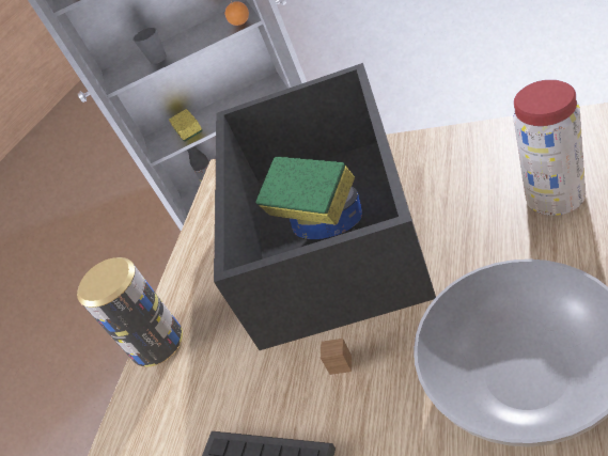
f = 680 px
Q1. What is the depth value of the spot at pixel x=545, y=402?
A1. about 586 mm

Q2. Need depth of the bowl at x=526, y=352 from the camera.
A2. about 625 mm

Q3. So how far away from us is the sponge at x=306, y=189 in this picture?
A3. about 734 mm

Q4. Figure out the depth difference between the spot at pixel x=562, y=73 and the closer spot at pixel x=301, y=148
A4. about 1306 mm

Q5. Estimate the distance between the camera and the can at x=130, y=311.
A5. about 714 mm

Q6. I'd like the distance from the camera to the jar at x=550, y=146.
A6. about 659 mm

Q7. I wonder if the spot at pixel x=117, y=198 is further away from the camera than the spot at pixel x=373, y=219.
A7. yes

